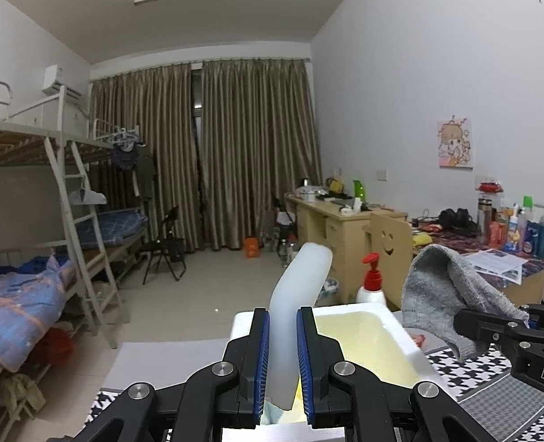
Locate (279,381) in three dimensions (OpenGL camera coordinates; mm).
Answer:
(3, -67, -101)

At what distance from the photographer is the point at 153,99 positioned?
339.3cm

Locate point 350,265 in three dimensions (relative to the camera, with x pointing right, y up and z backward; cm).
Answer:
(56.2, -31.6, -190.0)

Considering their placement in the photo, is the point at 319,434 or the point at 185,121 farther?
the point at 185,121

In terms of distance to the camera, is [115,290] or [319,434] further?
[115,290]

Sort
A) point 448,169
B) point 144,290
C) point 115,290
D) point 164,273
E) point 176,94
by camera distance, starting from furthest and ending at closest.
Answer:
point 176,94 > point 164,273 > point 144,290 > point 115,290 > point 448,169

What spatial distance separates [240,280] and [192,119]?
2.372m

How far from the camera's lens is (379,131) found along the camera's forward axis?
2243mm

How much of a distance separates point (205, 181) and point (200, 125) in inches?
32.10

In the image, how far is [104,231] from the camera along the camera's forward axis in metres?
2.786

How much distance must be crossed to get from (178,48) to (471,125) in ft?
12.808

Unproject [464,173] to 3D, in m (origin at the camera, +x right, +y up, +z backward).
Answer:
(1.132, 0.307, -1.324)

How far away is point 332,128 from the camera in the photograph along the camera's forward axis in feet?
10.901

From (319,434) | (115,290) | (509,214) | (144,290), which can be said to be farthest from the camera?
(144,290)

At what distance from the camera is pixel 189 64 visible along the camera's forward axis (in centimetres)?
341.2

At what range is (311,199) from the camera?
287.7cm

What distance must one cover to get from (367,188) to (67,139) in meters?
2.661

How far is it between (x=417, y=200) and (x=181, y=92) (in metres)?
3.320

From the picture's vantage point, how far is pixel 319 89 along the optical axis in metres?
3.569

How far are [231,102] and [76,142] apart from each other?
235.1 centimetres

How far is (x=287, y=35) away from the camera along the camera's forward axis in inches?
133.62

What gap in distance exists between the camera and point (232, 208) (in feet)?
12.409
